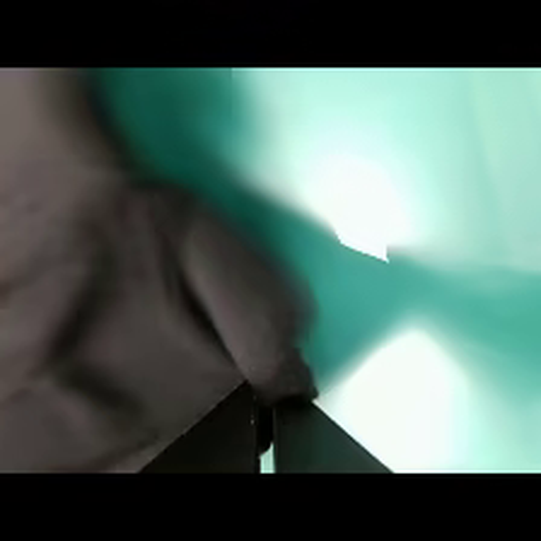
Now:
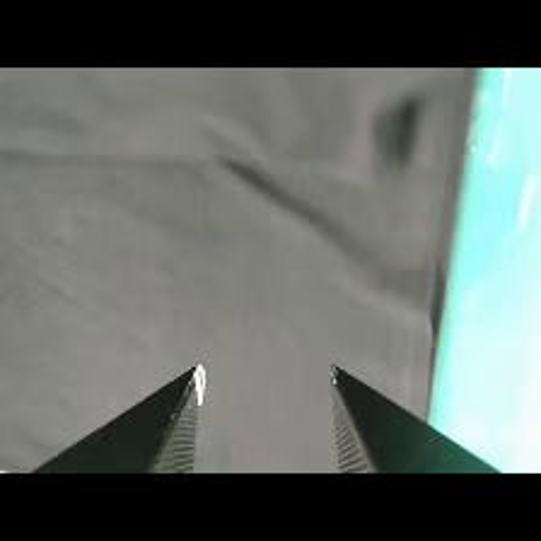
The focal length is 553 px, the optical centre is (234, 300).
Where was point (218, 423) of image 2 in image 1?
out of view
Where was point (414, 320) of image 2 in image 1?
out of view
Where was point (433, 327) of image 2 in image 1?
out of view
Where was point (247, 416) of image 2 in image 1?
out of view
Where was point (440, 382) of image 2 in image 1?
out of view
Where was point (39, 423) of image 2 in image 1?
out of view
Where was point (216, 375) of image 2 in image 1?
out of view
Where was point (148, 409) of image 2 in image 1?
on the gripper
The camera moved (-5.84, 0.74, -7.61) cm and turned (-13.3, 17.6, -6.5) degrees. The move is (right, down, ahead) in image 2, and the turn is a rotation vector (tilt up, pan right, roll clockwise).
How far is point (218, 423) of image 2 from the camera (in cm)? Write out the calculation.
Match in image 1: out of view, so can't triangulate
Estimated depth ≈ 37.4 cm
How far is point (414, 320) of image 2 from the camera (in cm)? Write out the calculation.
Match in image 1: out of view, so can't triangulate
Estimated depth ≈ 30.6 cm
